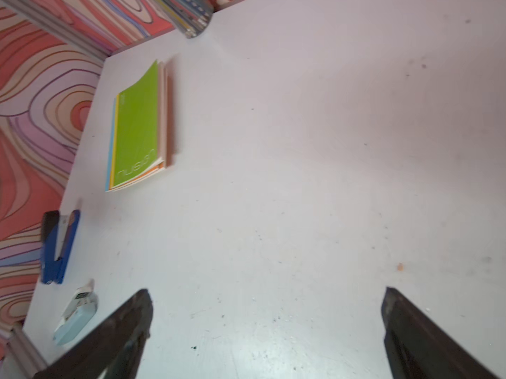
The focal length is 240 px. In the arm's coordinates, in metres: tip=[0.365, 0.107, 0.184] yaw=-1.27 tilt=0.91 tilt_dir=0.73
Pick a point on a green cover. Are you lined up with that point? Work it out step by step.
Green cover: at (137, 152)
Spot straight below the gripper: (352, 276)
Error right in the picture ≈ -0.365 m
Error up in the picture ≈ 0.186 m
Picture right, in the arm's axes = (cos(yaw), sin(yaw)) = (cos(-1.27), sin(-1.27)) = (0.296, -0.955)
Picture up, in the arm's axes = (-sin(yaw), cos(yaw)) = (0.955, 0.296)
Move = error right × picture right + error up × picture up = -0.365 × (0.296, -0.955) + 0.186 × (0.955, 0.296) = (0.070, 0.404) m
New position = tip + move = (0.365, 0.107) + (0.070, 0.404) = (0.435, 0.511) m
Distance to move = √(0.070² + 0.404²) = 0.410 m
Lined up (within 0.02 m)? 0.410 ≥ 0.02, so no
